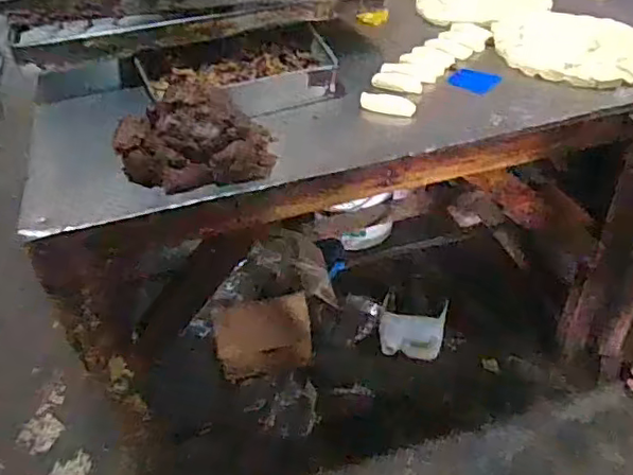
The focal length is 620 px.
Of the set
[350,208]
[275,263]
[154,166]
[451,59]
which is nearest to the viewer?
[154,166]

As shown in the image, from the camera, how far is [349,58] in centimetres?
127.5

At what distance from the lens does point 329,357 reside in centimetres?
173.2

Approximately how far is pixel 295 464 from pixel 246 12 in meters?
1.10

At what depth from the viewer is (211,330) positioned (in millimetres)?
1612

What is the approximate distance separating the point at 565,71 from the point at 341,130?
1.506 feet

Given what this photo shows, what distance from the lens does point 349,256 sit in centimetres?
200.7

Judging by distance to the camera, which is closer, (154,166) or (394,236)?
(154,166)

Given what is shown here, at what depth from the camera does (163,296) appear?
45.61 inches

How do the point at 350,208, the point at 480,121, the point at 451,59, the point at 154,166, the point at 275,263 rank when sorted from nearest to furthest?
the point at 154,166, the point at 480,121, the point at 451,59, the point at 275,263, the point at 350,208

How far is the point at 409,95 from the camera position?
1.22m

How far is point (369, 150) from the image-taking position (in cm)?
117.9

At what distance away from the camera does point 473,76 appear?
1.25 meters

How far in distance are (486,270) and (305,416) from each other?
707 millimetres

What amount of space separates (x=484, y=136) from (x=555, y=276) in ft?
2.66

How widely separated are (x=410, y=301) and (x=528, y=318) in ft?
1.14

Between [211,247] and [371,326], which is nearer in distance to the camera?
[211,247]

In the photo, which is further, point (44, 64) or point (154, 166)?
point (44, 64)

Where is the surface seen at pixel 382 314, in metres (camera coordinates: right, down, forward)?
(0.189, 0.220, 1.765)

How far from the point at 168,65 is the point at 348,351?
897 mm

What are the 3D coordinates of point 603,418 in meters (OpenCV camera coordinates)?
(0.746, 0.469, 1.589)

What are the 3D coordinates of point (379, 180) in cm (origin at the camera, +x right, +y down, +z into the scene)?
(10.8, -9.8, 106.7)

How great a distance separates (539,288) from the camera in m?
1.80
